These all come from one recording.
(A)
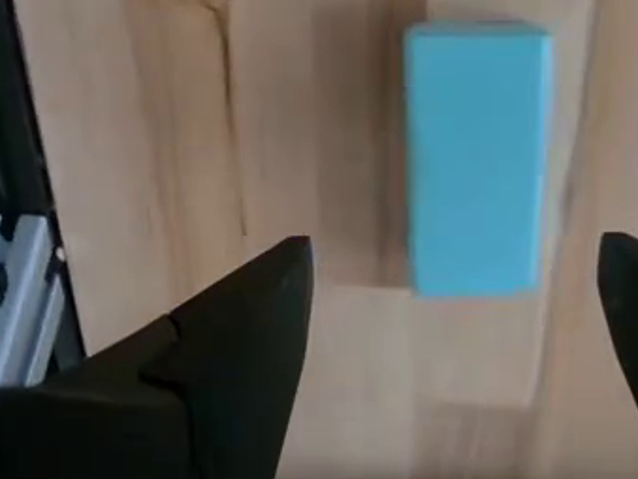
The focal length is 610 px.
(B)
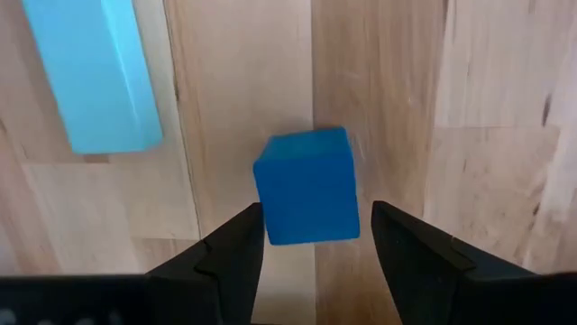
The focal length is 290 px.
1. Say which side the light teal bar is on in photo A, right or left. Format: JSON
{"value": "right"}
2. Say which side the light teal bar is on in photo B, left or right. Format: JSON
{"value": "left"}
